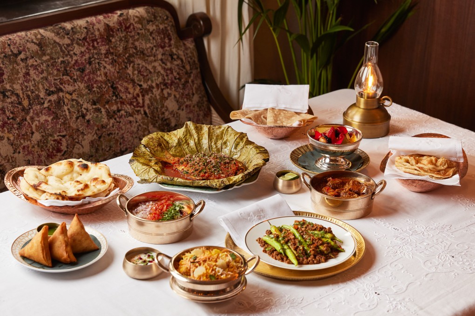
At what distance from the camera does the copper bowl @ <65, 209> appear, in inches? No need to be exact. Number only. 76
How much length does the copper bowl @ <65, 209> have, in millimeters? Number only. 309
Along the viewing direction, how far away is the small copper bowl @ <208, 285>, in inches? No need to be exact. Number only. 63
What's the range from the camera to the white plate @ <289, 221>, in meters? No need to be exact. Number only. 1.89
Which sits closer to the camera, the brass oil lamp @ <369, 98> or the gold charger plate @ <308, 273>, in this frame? gold charger plate
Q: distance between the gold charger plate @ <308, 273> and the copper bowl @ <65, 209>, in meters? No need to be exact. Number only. 0.62
